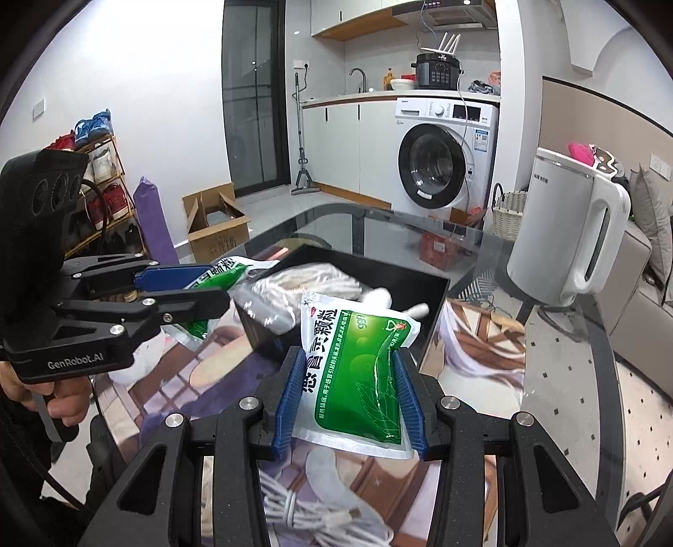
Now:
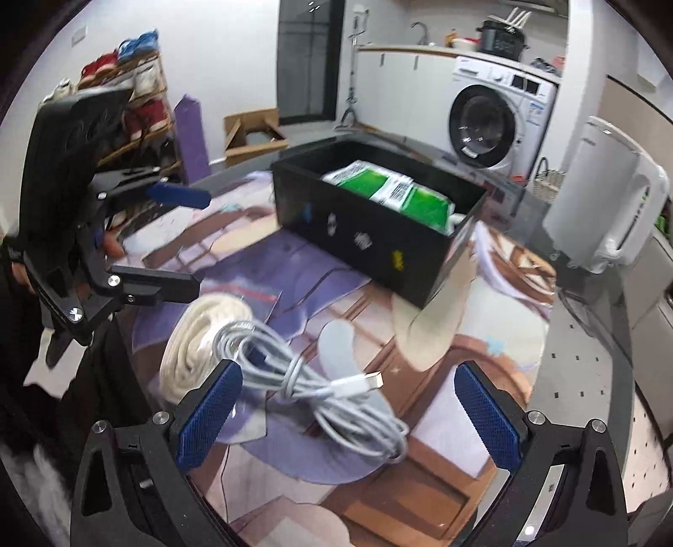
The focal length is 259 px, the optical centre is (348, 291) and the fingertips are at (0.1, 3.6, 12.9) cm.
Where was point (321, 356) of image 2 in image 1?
[310, 481]
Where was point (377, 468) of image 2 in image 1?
out of view
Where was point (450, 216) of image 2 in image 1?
[414, 331]
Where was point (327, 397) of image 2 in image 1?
[321, 528]
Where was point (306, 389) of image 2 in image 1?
[303, 521]
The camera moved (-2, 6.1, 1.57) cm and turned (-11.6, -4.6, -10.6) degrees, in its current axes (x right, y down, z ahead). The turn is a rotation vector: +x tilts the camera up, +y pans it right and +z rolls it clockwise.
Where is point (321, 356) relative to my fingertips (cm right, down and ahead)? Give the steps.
Match in image 1: (310, 481)
Lens distortion: too large to triangulate
Depth by eye ~ 17.1 cm
Right of the camera ~ -1.9 cm
Down from the camera ~ 4.4 cm
From the fingertips = (right, down, depth) - fingertips = (-1.9, 4.4, 17.1) - (0.1, 3.6, 12.9) = (-2.0, 0.8, 4.2) cm
Is that point where the fingertips would close? no
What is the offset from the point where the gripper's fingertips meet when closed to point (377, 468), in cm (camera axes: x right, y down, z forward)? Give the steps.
Match in image 1: out of view, so can't triangulate
Depth by eye ~ 12.3 cm
Right of the camera ~ 1.7 cm
Down from the camera ~ 10.2 cm
From the fingertips = (right, down, depth) - fingertips = (1.7, 10.2, 12.3) - (0.1, 3.6, 12.9) = (1.6, 6.6, -0.6) cm
Is that point where the fingertips would close? no
